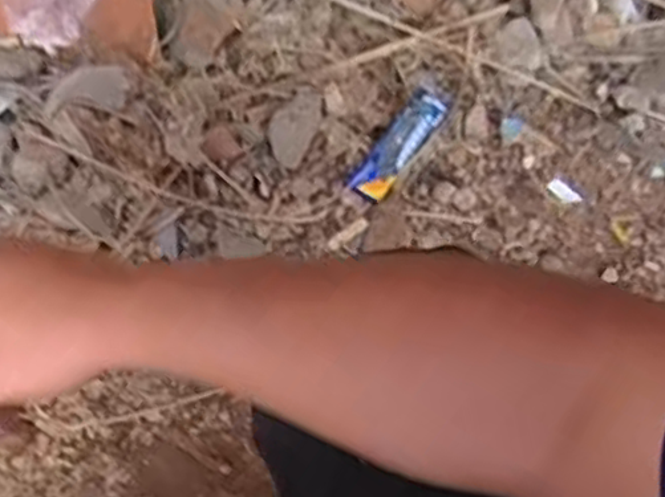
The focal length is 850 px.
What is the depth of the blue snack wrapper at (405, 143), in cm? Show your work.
Opposite edges: (442, 89), (361, 196)
Physical size ≈ 16.7 cm
Size in the image = √((442 - 361)² + (196 - 89)²) = 134 px
Depth = focal length × physical size / size in the image = 850 × 16.7 / 134 = 105.9 cm
